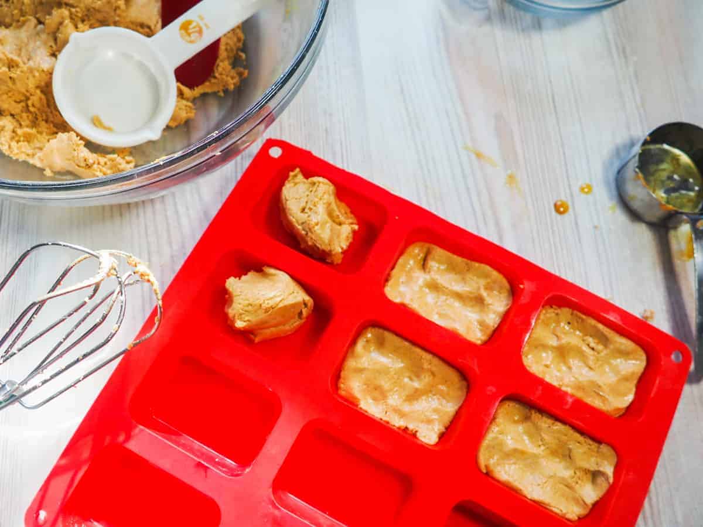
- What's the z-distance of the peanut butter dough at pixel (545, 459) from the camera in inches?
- 14.9 in from the camera.
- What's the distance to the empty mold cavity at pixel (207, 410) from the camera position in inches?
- The depth is 15.2 in.
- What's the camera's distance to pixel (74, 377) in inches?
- Depth: 15.0 in.
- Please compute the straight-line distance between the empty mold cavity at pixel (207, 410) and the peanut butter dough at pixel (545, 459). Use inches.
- 5.9 in or so.
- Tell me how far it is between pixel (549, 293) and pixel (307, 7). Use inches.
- ~6.5 in
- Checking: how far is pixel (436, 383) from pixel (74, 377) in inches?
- The distance is about 6.3 in.
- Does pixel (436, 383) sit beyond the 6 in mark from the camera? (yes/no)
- Yes.
